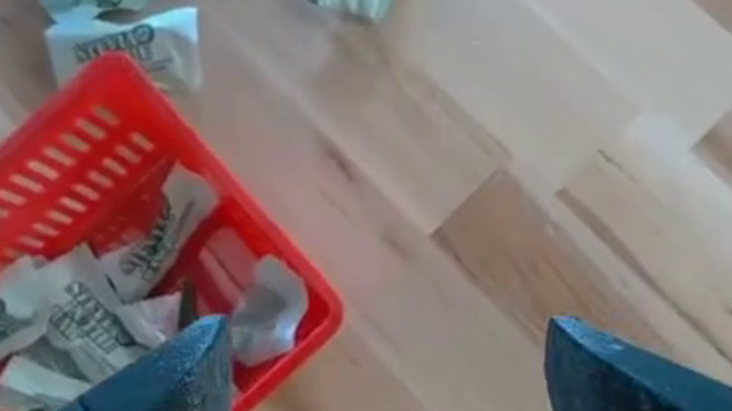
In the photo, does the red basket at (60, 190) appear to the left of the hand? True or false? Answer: True.
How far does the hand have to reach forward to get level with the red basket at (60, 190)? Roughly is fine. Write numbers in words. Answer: Twelve centimetres.
